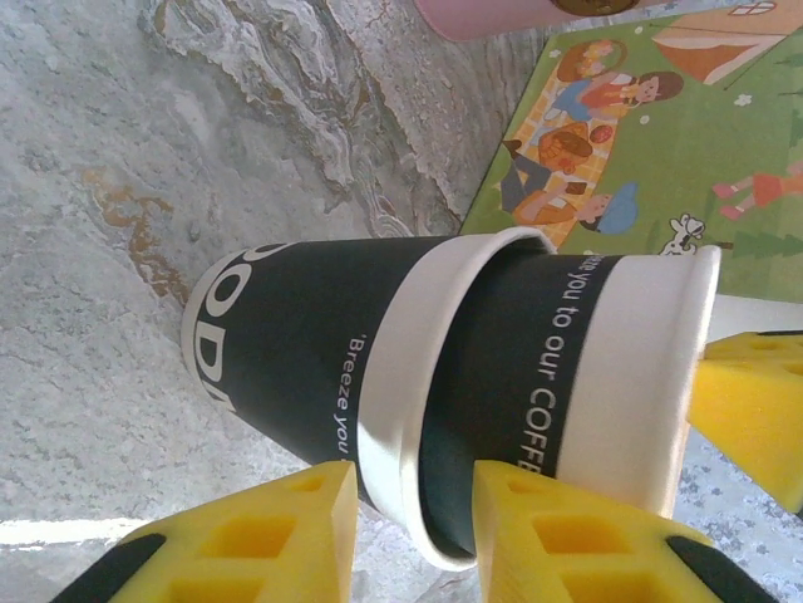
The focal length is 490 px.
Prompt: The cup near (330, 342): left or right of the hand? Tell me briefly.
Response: Left, that's it.

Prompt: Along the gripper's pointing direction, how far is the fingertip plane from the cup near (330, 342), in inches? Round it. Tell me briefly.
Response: 1 inch forward.

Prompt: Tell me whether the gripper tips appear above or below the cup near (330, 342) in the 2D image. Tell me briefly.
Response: In the 2D image, the gripper tips are below the cup near (330, 342).

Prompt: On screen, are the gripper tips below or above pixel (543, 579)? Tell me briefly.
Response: In the image, the gripper tips are above pixel (543, 579).

